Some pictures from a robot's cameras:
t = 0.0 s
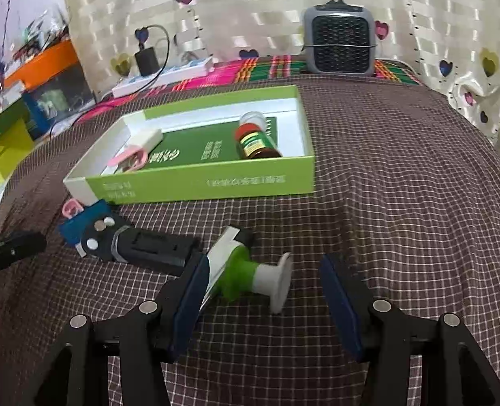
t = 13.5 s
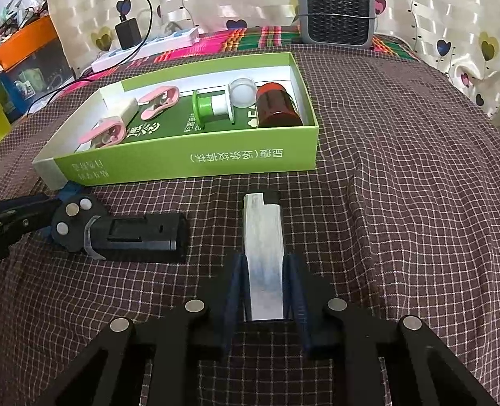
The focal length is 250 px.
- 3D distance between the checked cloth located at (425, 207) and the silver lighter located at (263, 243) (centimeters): 11.0
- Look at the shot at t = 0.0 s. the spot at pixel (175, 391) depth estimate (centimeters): 10.5
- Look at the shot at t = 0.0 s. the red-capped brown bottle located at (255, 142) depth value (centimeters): 19.0
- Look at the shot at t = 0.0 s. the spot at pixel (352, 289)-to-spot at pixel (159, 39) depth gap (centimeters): 42.5
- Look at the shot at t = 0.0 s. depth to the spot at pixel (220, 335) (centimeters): 12.6
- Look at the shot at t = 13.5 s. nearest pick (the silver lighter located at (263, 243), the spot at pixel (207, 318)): spot at pixel (207, 318)
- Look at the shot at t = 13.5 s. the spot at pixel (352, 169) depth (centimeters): 15.3
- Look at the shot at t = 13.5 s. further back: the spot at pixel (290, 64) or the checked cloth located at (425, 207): spot at pixel (290, 64)
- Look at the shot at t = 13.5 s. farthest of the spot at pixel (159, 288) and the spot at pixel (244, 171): spot at pixel (244, 171)
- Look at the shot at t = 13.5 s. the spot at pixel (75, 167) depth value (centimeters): 16.0
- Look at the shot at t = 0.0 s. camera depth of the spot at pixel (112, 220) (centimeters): 18.8
